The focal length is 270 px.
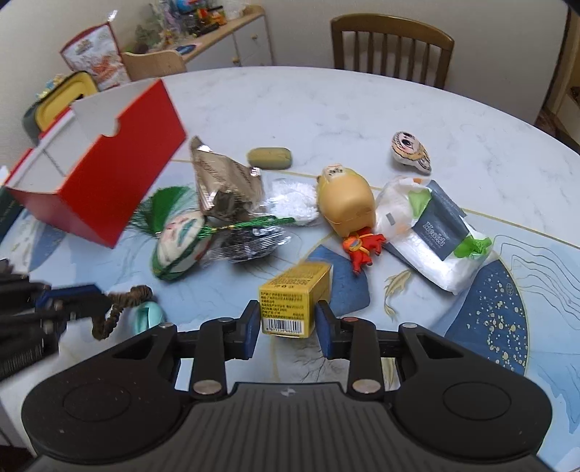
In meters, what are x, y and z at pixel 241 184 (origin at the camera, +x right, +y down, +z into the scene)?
(-0.044, -0.055, 0.251)

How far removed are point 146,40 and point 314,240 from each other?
896 millimetres

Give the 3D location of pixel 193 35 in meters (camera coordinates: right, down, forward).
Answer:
(-0.327, -0.716, 0.694)

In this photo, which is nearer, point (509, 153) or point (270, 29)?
point (509, 153)

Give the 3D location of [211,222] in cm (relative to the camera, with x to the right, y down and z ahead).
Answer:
(-6.4, -1.8, 22.3)

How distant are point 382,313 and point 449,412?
180 millimetres

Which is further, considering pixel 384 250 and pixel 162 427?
pixel 384 250

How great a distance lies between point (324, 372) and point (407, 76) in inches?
43.04

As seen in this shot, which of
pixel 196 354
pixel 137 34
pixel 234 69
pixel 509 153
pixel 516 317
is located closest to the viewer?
pixel 196 354

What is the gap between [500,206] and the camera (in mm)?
255

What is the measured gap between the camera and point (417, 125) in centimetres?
34.1

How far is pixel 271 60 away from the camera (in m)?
1.03

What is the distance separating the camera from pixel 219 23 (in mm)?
738

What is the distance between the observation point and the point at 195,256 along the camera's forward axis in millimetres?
232

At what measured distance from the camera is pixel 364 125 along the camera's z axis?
1.143 feet

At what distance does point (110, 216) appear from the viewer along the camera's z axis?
0.27 m

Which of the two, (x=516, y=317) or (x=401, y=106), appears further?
(x=401, y=106)

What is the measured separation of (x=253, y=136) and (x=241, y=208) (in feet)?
0.54

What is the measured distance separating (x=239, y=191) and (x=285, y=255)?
0.07 m

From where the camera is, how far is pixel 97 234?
10.12 inches

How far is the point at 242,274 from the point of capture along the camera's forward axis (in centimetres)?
24.9

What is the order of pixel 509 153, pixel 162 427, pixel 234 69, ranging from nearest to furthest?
pixel 162 427, pixel 509 153, pixel 234 69

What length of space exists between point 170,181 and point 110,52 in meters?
0.49
